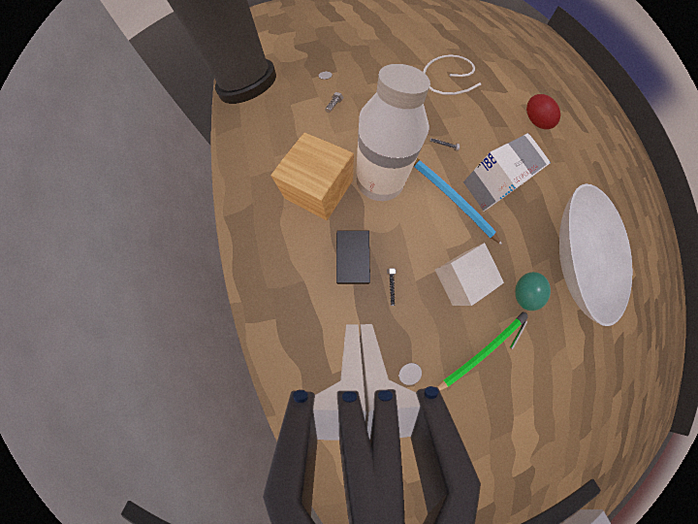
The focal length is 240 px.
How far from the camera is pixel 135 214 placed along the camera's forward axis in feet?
1.15

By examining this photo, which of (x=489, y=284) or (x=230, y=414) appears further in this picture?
(x=230, y=414)

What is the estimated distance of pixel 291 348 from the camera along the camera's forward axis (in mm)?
207

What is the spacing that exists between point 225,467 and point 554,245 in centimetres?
72.1

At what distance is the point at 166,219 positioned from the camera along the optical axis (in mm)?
466

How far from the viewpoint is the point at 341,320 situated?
21.2 centimetres

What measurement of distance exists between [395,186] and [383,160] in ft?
0.15

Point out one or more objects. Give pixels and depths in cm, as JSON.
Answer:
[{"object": "bottle", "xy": [392, 131], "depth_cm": 13.3}, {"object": "coin", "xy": [410, 374], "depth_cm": 20.1}, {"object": "pencil", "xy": [457, 200], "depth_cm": 22.2}, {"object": "bolt", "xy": [392, 283], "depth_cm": 21.1}, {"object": "block", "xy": [353, 257], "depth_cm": 20.3}, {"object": "cube", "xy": [469, 277], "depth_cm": 17.9}]

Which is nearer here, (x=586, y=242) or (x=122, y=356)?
(x=586, y=242)

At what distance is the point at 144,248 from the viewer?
0.37m

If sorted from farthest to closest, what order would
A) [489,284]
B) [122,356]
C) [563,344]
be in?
[122,356] > [563,344] > [489,284]

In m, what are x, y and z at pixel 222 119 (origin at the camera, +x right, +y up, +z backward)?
(-0.167, 0.188, -0.251)

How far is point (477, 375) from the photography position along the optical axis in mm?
202

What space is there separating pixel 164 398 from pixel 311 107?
20.60 inches

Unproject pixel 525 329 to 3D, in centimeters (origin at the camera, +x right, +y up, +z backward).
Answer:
(19.4, -7.4, -20.8)

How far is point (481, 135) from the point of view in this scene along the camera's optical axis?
0.25 m

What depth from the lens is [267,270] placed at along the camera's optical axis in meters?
0.22

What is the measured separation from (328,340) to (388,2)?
2.237 ft
